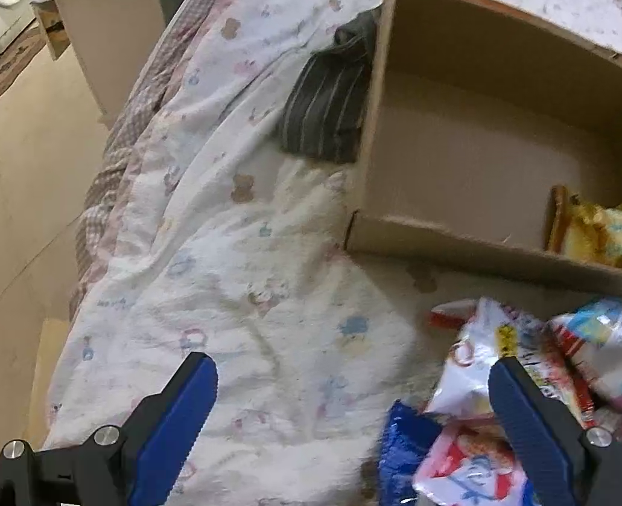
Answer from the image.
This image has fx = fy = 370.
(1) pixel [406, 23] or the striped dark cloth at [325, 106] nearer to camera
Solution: pixel [406, 23]
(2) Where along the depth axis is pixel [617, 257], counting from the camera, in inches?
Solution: It's roughly 8.7 in from the lens.
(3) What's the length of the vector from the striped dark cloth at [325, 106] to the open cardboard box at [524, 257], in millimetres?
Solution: Just about 197 mm.
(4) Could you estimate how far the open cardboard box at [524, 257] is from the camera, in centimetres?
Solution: I'd estimate 18.2 cm.
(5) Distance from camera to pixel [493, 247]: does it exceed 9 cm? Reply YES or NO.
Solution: YES
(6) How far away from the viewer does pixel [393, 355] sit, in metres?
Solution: I'd say 0.224 m.
